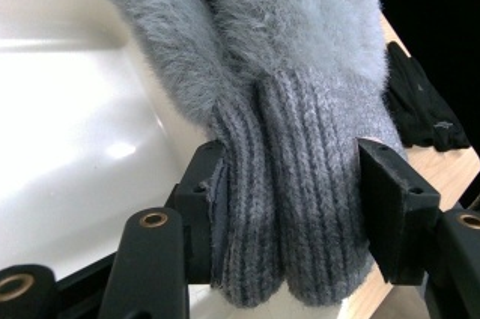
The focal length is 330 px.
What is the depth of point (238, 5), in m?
0.089
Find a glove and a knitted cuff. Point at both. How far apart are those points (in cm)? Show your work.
Glove: pixel (426, 119), depth ≈ 50.7 cm
Knitted cuff: pixel (253, 273), depth ≈ 8.8 cm
Gap across the image ≈ 26.7 cm
Depth gap = 50.7 - 8.8 = 41.9 cm
Straight-line distance = √(gap across the image² + depth gap²) = √(26.7² + 41.9²) = 49.7 cm
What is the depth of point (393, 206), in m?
0.073
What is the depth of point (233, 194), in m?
0.089
